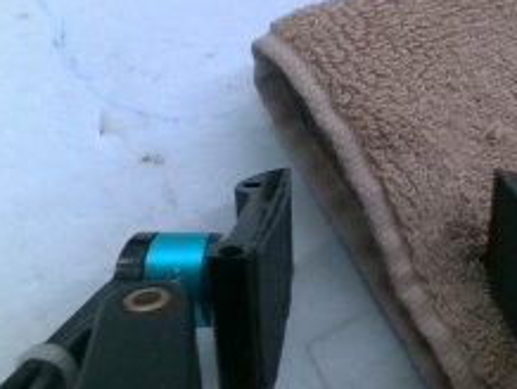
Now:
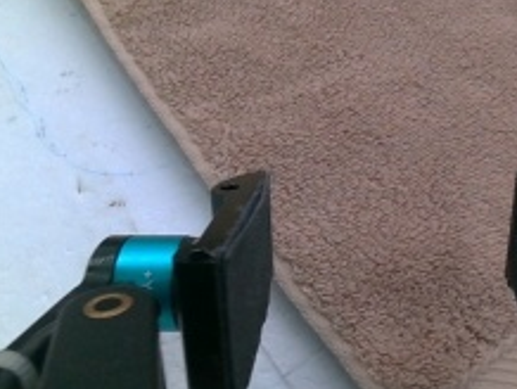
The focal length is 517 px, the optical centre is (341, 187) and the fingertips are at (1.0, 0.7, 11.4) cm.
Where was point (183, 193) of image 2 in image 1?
[244, 156]
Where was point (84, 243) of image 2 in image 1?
[99, 209]
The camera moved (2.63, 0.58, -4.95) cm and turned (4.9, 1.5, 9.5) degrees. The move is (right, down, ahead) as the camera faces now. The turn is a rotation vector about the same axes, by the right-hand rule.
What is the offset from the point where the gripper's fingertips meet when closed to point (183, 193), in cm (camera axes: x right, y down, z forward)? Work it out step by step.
Match in image 1: (244, 156)
Lens distortion: small
Without the rotation = (244, 156) rotated by (-4.9, -1.5, -9.5) degrees = (230, 218)
Disparity in x = 230 − 183 = 47 px
Pixels from centre = 230 − 341 = -111 px
Depth = (focal length × move right − pixels from centre × move ahead) / disparity = (517 × 2.63 − (-111) × (-4.95)) / 47 = (1359.71 − 549.45) / 47 = 810.26 / 47 = 17.2 cm
Right of the camera = (x − centre x) × depth / focal length = (183 − 341) × 17.2 / 517 = -5.3 cm
Down from the camera = (y − centre y) × depth / focal length = (193 − 187) × 17.2 / 517 = 0.2 cm
Offset = (right, down, depth) − fingertips = (-5.3, 0.2, 17.2) − (1.0, 0.7, 11.4) = (-6.3, -0.5, 5.8) cm
Between the fingers? no
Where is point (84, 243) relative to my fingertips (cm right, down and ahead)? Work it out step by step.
Match in image 1: (99, 209)
Lens distortion: small
Without the rotation = (99, 209) rotated by (-4.9, -1.5, -9.5) degrees = (90, 296)
Disparity in y = 296 − 243 = 53 px
Pixels from centre = 296 − 187 = 109 px
Depth = (focal length × move down − pixels from centre × move ahead) / disparity = (517 × 0.58 − 109 × (-4.95)) / 53 = (299.86 − (-539.55)) / 53 = 839.41 / 53 = 15.8 cm
Right of the camera = (x − centre x) × depth / focal length = (84 − 341) × 15.8 / 517 = -7.9 cm
Down from the camera = (y − centre y) × depth / focal length = (243 − 187) × 15.8 / 517 = 1.7 cm
Offset = (right, down, depth) − fingertips = (-7.9, 1.7, 15.8) − (1.0, 0.7, 11.4) = (-8.9, 1.0, 4.4) cm
Between the fingers? no
